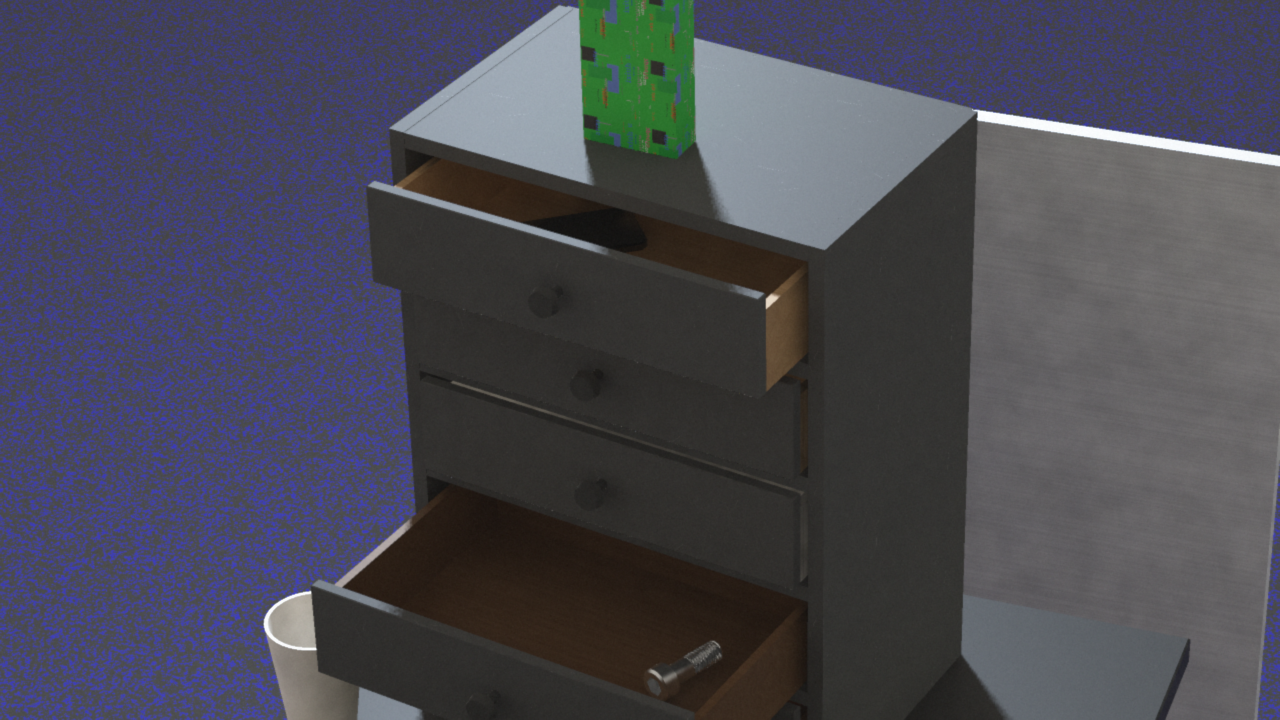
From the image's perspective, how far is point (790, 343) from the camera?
2.886 metres

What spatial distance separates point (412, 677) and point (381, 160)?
313.9cm

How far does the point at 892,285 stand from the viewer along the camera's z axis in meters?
2.973

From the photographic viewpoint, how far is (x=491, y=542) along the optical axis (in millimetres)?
3285

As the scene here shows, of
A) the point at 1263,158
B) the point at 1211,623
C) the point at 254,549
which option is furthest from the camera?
the point at 254,549

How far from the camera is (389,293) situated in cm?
574.0

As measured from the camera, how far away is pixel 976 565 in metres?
3.836

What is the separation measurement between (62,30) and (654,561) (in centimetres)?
361.8

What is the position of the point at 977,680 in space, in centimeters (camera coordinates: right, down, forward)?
(31.7, 30.1, 330.4)

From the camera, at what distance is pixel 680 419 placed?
2.994 meters

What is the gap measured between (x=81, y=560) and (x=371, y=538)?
421 millimetres

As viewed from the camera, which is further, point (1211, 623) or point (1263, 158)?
point (1211, 623)

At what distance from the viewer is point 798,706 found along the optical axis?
3096mm

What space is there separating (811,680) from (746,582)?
5.64 inches

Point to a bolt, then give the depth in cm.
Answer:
(680, 670), 307.3 cm

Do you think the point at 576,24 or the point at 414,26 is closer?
the point at 576,24

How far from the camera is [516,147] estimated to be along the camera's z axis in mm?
2998

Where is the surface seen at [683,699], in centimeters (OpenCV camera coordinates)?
(3.8, 29.6, 307.5)
